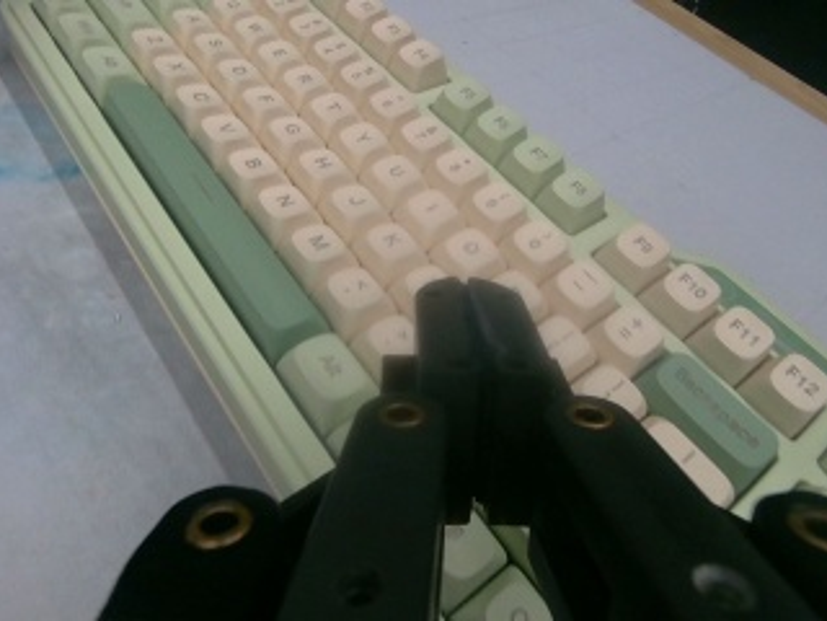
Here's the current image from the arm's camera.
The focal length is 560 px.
[INFO] depth order the keyboard located at 316,172 vs the green space bar located at 280,316 - farther: the keyboard
[INFO] the green space bar located at 280,316 grasp width: 1.7 centimeters
[INFO] camera-to-Shift key located at 691,397 distance: 14.5 centimeters
